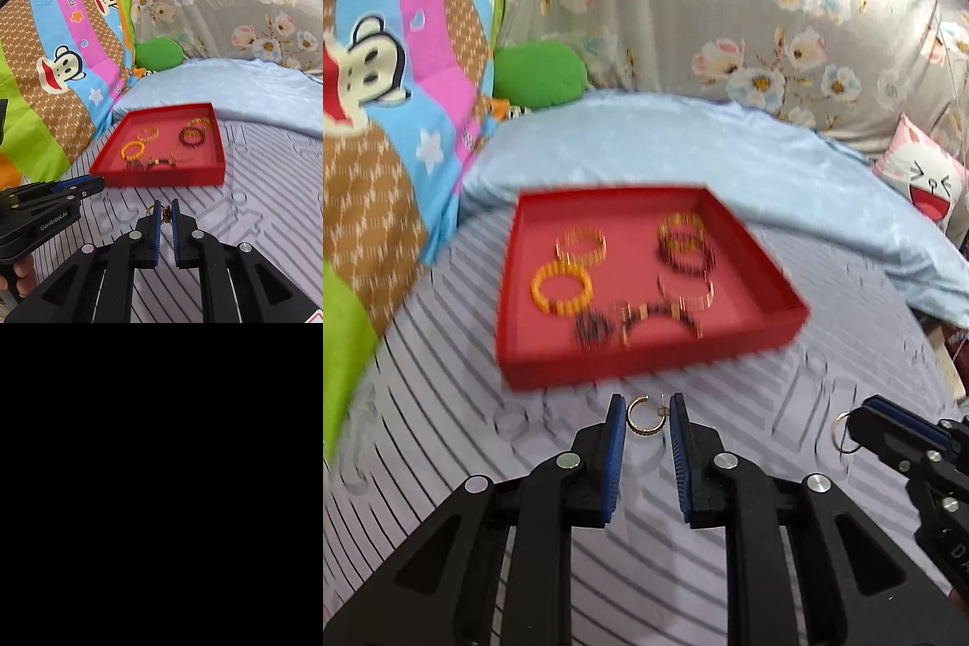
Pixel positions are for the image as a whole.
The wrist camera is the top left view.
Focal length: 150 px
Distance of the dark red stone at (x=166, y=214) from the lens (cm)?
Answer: 12.7 cm, roughly.
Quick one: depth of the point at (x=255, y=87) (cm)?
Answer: I'd say 44.4 cm.
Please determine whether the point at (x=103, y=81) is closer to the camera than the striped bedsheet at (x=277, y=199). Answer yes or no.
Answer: No.
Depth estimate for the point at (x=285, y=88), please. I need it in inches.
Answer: Maybe 16.6 in.
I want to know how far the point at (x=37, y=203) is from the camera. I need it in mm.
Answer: Maybe 87 mm.
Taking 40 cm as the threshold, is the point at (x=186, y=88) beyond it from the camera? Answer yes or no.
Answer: Yes.
